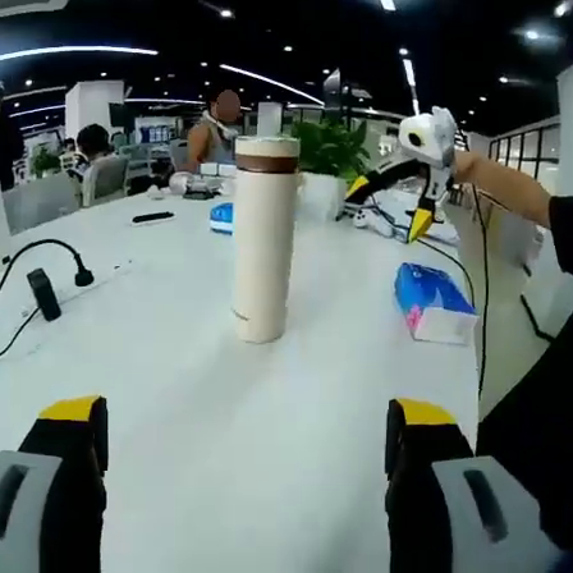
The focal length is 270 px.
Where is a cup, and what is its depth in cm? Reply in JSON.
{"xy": [265, 241], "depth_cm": 24.7}
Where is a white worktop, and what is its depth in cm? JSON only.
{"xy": [169, 394], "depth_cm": 23.5}
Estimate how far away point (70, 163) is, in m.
2.069
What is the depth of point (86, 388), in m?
0.225
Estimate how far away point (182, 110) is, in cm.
467.2
